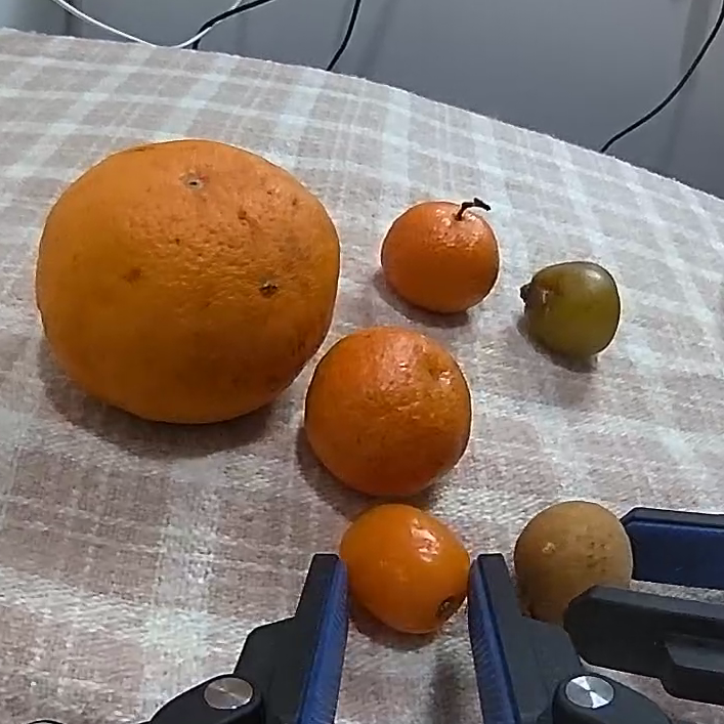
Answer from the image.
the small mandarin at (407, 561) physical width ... 2.7 cm
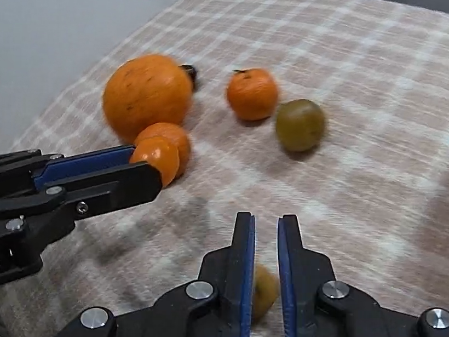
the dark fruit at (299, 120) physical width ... 3.0 cm
